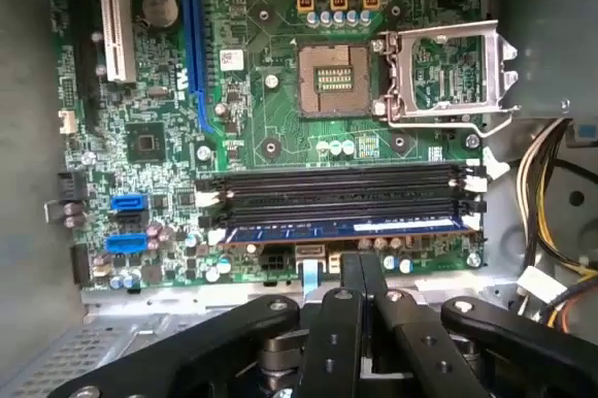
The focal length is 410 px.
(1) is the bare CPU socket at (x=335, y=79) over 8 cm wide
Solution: no
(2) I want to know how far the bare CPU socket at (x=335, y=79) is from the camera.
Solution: 23 cm
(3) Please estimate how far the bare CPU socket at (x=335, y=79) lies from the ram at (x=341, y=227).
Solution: 8 cm
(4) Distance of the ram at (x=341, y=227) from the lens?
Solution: 23 cm
